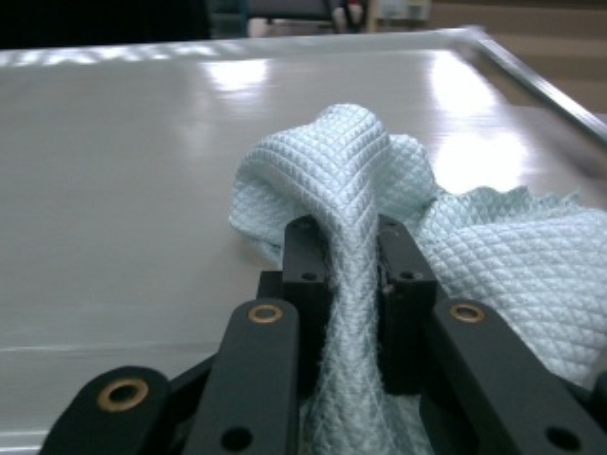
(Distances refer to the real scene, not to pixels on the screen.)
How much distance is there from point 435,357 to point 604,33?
5.409ft

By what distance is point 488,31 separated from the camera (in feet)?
4.453

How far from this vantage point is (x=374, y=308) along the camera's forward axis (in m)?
0.084

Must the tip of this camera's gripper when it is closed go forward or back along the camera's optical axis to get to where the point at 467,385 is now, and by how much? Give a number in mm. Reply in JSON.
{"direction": "back", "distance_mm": 54}

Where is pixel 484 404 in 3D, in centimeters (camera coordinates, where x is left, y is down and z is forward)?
(-2.4, 2.3, 5.3)

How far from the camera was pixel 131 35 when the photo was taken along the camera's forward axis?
133.3 centimetres

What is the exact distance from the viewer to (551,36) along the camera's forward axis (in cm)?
132.2

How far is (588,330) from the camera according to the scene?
3.89 inches

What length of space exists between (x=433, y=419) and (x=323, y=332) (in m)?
0.025

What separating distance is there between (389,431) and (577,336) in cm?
5.6

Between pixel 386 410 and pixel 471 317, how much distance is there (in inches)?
0.92

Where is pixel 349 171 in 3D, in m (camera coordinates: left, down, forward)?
(-0.012, -0.014, 0.103)

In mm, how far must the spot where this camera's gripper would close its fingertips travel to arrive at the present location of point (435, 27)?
1516

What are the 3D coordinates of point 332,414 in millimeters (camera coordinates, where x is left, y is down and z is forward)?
(-5, 34, 75)

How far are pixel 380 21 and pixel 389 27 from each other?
0.039 m

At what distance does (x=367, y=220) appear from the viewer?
0.095 meters

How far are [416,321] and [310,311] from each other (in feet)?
0.066

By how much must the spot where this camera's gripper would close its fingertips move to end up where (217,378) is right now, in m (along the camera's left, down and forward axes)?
(0.022, 0.015, -0.055)

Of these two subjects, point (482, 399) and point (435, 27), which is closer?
point (482, 399)

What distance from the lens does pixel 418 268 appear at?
8.1cm

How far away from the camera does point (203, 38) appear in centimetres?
151.4

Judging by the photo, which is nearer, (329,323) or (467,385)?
(467,385)

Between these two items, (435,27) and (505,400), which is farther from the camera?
(435,27)

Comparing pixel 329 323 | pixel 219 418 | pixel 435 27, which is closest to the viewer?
pixel 219 418

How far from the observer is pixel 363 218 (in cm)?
9.4

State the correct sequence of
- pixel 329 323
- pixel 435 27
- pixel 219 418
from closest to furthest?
pixel 219 418 → pixel 329 323 → pixel 435 27

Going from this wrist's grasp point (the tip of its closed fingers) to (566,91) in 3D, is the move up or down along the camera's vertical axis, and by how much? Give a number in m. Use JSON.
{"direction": "up", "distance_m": 0.474}
